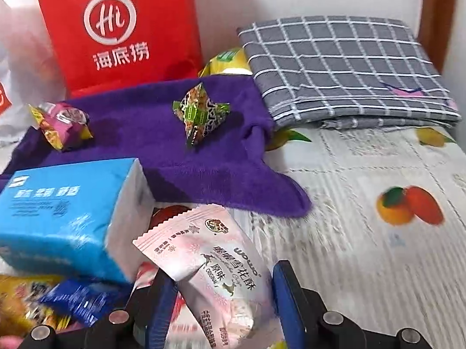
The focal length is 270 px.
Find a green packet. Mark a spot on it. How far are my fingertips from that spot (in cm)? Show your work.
Where the fingertips would meet: at (228, 273), depth ≈ 12.9 cm
Green packet: at (201, 113), depth ≈ 28.0 cm
Forward = object depth - fingertip depth = 28.0 - 12.9 = 15.1 cm
Right of the fingertips ≈ -2.7 cm
Down from the fingertips ≈ -12.8 cm
Straight-line distance = sqrt(forward^2 + right^2 + down^2) = sqrt(15.1^2 + (-2.7)^2 + (-12.8)^2) = 20.0 cm
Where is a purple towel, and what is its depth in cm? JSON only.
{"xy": [177, 150], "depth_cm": 29.9}
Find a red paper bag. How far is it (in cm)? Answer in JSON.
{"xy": [120, 20], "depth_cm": 29.8}
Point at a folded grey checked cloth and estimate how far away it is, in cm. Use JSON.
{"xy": [343, 68], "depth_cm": 34.2}
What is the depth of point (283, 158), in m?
0.275
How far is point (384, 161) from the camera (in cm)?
26.2
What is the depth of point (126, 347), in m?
0.067
